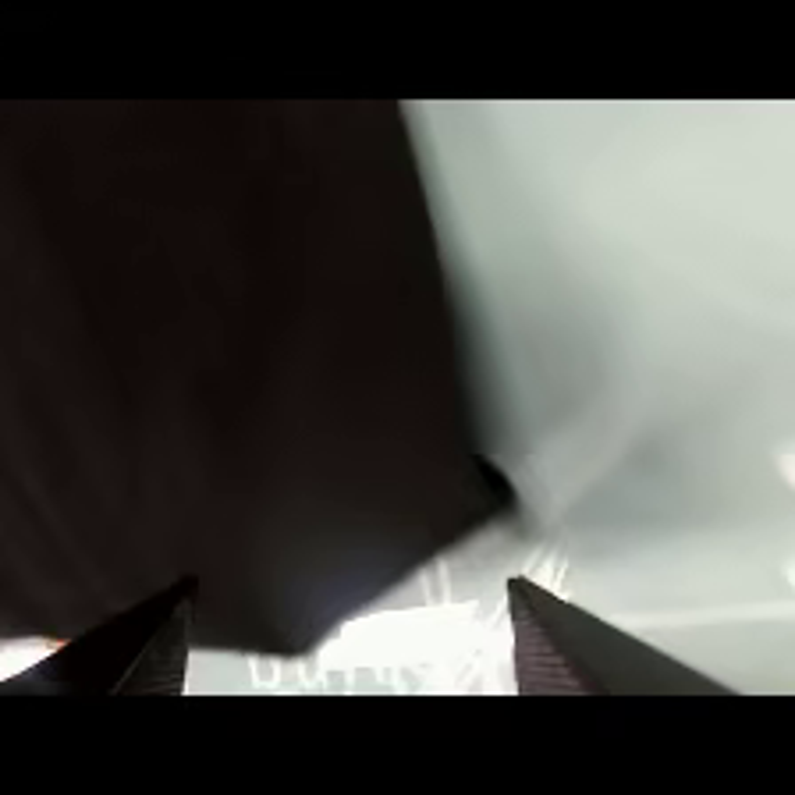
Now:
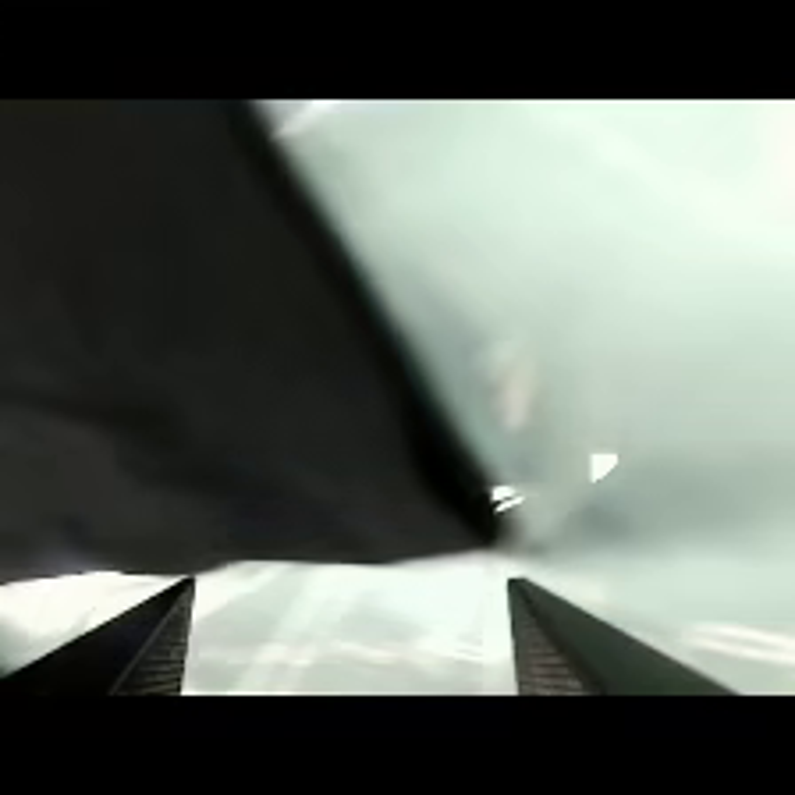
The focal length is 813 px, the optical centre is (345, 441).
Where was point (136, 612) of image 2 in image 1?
on the gripper
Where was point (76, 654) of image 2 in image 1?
on the gripper
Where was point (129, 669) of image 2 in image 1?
on the gripper
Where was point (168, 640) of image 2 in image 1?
on the gripper
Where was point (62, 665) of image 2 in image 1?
on the gripper
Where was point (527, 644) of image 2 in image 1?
on the gripper
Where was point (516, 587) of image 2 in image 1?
on the gripper
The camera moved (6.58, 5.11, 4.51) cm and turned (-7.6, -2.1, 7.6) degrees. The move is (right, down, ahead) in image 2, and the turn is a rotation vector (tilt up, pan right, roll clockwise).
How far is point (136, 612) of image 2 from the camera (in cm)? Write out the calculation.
In image 1: it moves with the camera, so can't triangulate
Depth by eye ≈ 17.0 cm
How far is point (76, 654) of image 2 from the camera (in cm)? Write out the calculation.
In image 1: it moves with the camera, so can't triangulate
Depth by eye ≈ 14.7 cm
